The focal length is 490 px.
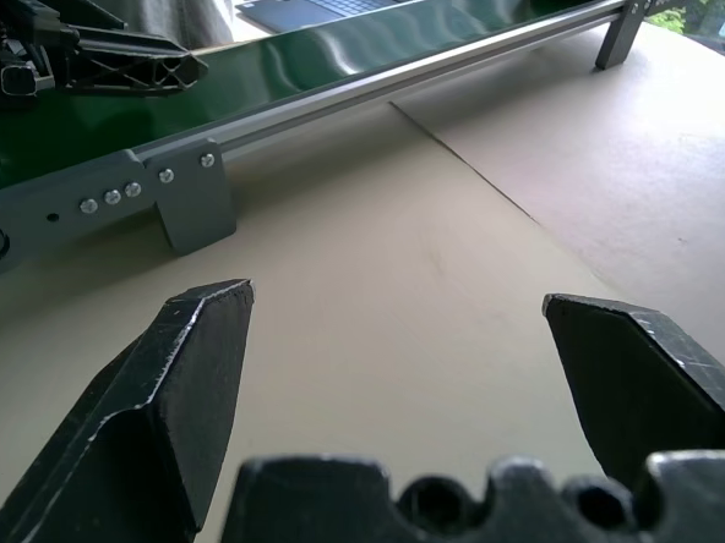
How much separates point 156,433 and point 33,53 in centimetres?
18.5

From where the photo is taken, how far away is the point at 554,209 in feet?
1.085

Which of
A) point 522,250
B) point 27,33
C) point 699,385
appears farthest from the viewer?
point 522,250

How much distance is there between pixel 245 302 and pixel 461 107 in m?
0.375

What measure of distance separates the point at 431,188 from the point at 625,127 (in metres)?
0.195

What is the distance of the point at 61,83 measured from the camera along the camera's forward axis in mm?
193

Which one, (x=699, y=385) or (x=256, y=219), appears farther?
(x=256, y=219)

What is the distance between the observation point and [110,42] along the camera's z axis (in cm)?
19.7

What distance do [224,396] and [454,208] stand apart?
27.4 centimetres

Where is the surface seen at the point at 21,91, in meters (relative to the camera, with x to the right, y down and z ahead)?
(-0.129, -0.068, 0.183)

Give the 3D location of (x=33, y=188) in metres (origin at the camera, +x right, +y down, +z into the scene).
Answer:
(-0.142, -0.036, 0.208)

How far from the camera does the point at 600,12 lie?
1.325ft

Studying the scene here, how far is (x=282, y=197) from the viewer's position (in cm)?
33.7

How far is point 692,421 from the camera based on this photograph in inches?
2.42

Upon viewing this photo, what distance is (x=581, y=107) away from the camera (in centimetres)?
42.9

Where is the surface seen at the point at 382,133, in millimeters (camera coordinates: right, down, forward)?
(17, -113, 398)

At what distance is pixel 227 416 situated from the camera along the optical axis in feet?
0.271

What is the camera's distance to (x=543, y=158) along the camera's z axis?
1.221ft

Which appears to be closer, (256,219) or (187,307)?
(187,307)

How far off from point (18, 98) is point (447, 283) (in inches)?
8.73

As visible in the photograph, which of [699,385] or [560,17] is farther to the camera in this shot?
[560,17]

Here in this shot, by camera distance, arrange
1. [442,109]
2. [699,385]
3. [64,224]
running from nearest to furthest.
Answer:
[699,385], [64,224], [442,109]

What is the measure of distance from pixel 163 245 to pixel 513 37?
0.296m
